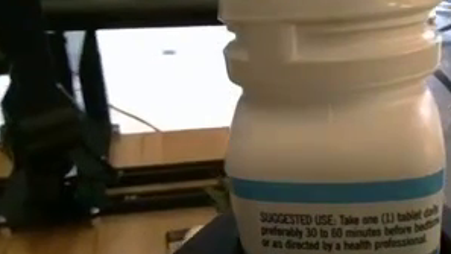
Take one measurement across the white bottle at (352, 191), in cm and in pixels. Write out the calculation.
True size ≈ 3.3 cm
Edges: (233, 195), (443, 189)
Apparent size = √((443 - 233)² + (195 - 189)²) = 210 px
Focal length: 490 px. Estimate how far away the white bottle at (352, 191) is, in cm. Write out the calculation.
Distance = focal length · true size / apparent size = 490 · 3.3 / 210 = 7.7 cm
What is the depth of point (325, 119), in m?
0.074
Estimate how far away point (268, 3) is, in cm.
7.1
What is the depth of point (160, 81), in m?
2.628
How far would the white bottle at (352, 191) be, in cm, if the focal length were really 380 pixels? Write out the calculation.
Distance = focal length · true size / apparent size = 380 · 3.3 / 210 = 6.0 cm
